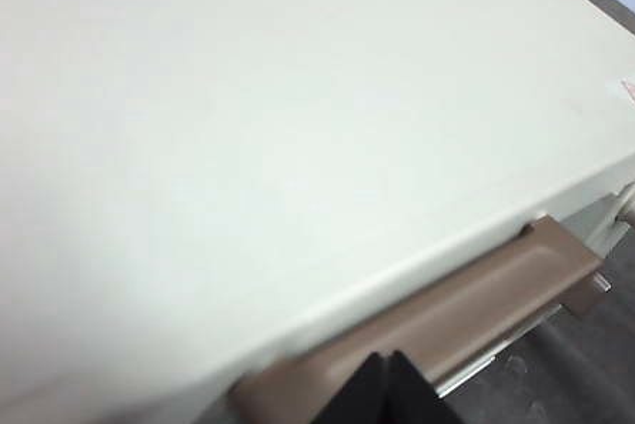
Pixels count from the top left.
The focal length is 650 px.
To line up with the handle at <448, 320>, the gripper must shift right.
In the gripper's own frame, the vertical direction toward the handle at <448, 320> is down.
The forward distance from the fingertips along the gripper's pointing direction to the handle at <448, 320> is 6 centimetres.
